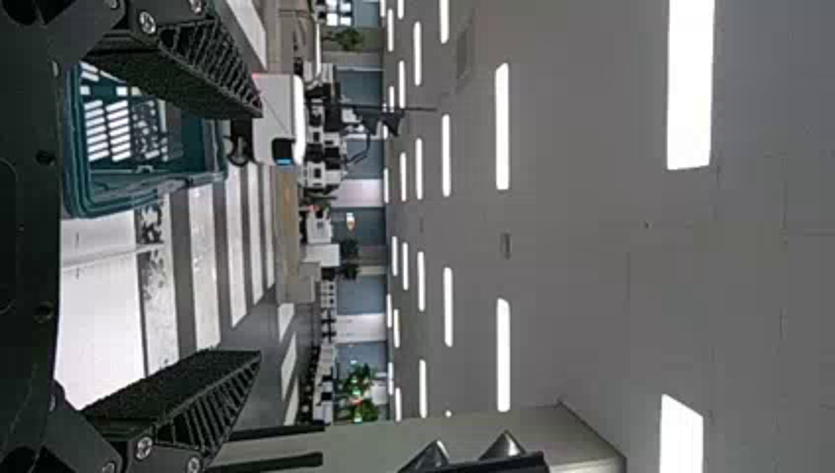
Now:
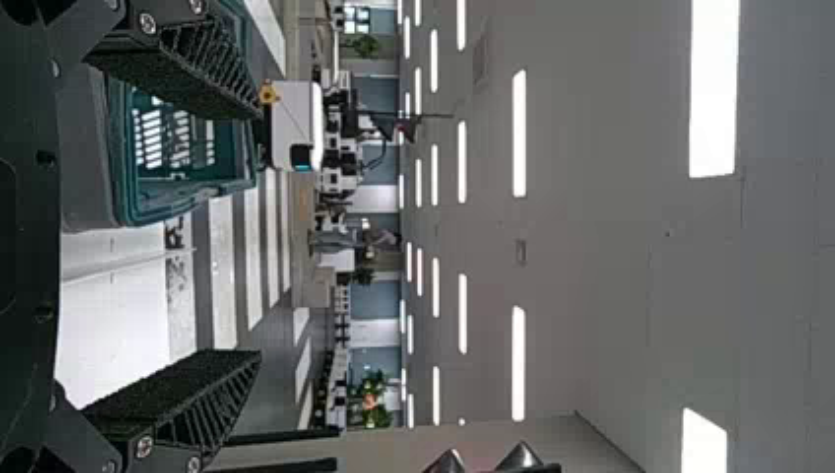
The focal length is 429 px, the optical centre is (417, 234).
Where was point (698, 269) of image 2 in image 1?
[675, 259]
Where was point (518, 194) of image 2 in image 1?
[502, 187]
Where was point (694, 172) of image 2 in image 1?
[671, 164]
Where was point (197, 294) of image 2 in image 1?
[178, 291]
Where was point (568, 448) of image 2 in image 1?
[551, 436]
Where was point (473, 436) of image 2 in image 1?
[459, 427]
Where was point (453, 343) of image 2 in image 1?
[440, 336]
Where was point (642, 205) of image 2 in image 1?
[623, 197]
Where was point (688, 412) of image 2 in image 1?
[666, 399]
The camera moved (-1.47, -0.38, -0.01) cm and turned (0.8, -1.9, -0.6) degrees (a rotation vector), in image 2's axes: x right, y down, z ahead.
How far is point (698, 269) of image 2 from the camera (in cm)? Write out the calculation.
In image 1: (675, 259)
Lens distortion: small
Without the rotation = (675, 259) rotated by (-0.8, 1.9, 0.6) degrees = (695, 268)
Parallax in x = 695 - 698 = -3 px, too small to triangulate
Depth by eye ≈ 209.0 cm
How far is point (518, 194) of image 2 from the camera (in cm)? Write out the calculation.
In image 1: (502, 187)
Lens distortion: small
Without the rotation = (502, 187) rotated by (-0.8, 1.9, 0.6) degrees = (517, 194)
Parallax in x = 517 - 518 = -1 px, too small to triangulate
Depth by eye ≈ 442.0 cm
